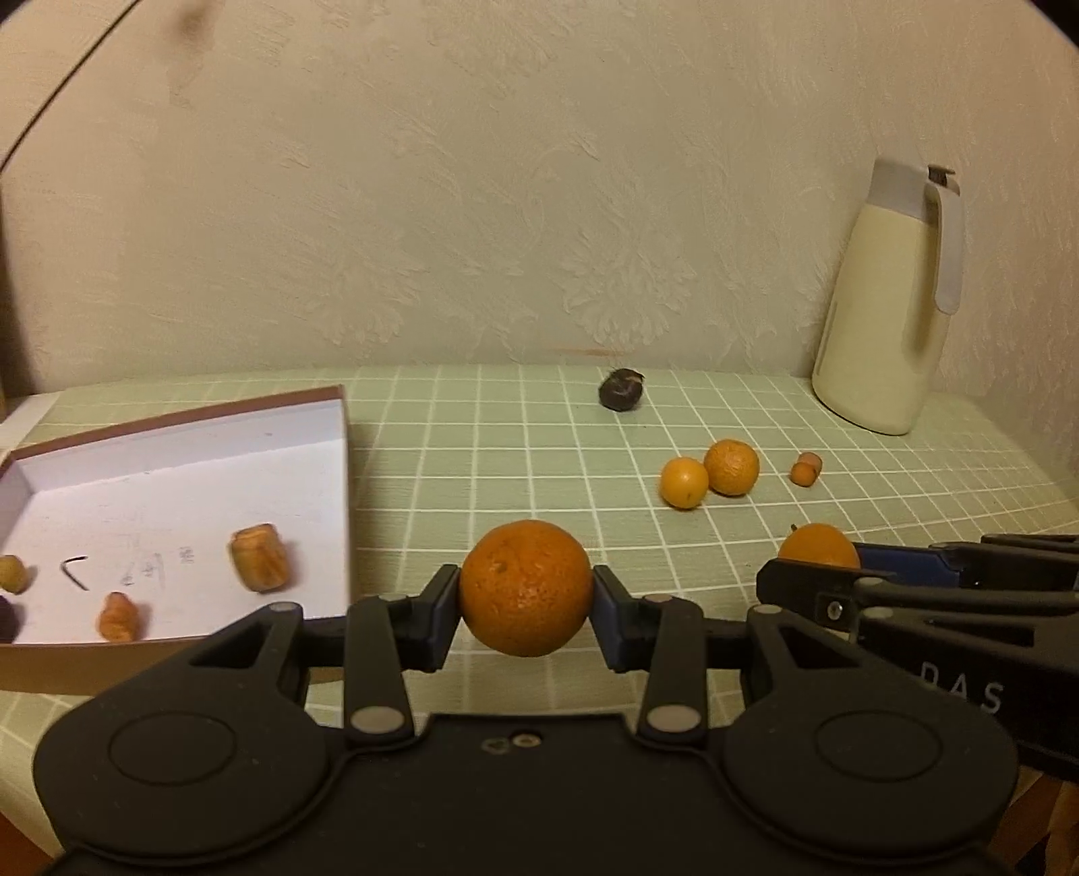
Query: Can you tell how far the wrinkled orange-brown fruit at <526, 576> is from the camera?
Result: The camera sees the wrinkled orange-brown fruit at <526, 576> at a depth of 13.2 cm.
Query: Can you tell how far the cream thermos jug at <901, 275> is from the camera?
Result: The camera sees the cream thermos jug at <901, 275> at a depth of 33.6 cm.
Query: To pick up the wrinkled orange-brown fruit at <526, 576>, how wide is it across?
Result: In reality, the wrinkled orange-brown fruit at <526, 576> is 3.7 cm wide.
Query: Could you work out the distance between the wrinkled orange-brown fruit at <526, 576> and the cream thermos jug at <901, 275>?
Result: distance from the wrinkled orange-brown fruit at <526, 576> to the cream thermos jug at <901, 275> is roughly 43.5 cm
